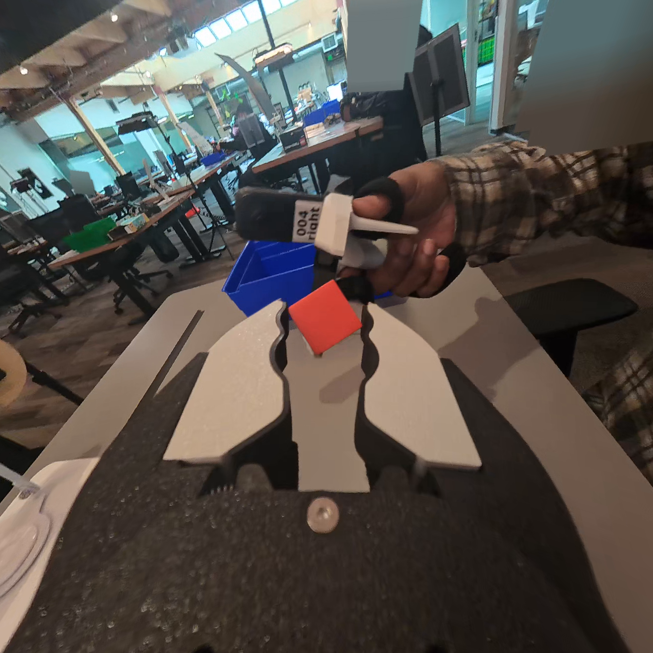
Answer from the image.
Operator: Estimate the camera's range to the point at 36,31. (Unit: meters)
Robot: 3.06 metres.
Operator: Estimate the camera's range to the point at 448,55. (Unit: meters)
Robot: 1.23 metres.
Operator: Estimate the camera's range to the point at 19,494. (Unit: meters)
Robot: 0.36 metres.
